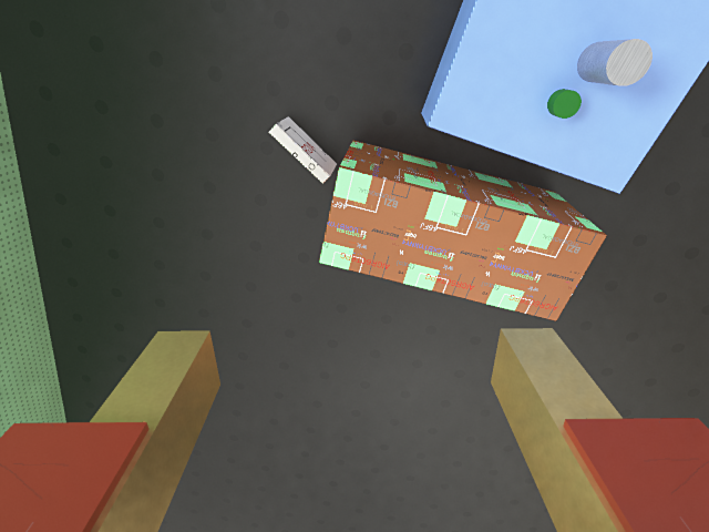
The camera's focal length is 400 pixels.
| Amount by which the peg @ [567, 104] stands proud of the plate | 1 cm |
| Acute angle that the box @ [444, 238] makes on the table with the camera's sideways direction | 13 degrees |
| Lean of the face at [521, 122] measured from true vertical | 90 degrees |
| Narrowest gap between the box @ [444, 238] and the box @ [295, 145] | 1 cm |
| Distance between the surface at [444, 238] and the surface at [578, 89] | 12 cm |
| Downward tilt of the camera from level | 62 degrees |
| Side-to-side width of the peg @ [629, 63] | 2 cm |
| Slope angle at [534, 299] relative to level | 0 degrees |
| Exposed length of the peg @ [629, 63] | 4 cm |
